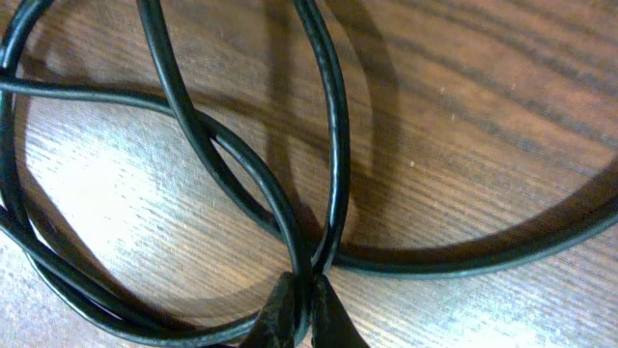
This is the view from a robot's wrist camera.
1. How much is the distance from point (178, 103) to point (517, 189) (millimetres)?
101 mm
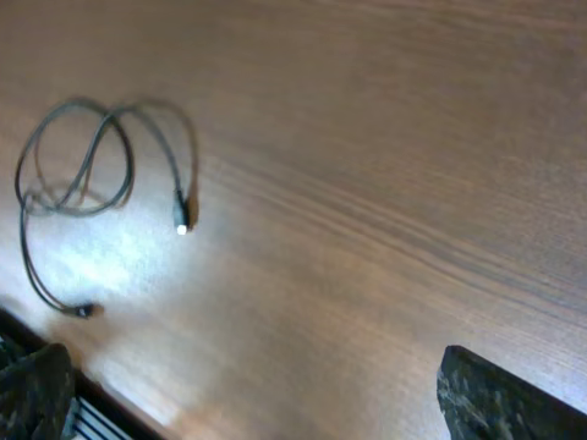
2. How much is the distance from point (75, 253) to point (136, 126) (millimetres)?
192 mm
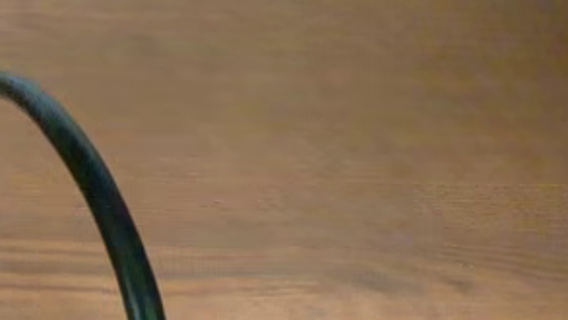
3. How much is the distance from point (152, 16) to point (567, 297) (millimetres)?
321 mm
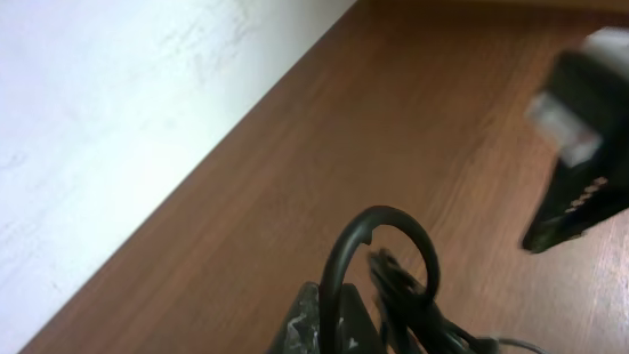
4. How much is the distance from point (456, 138) to point (480, 310) (millimetres)?
271 mm
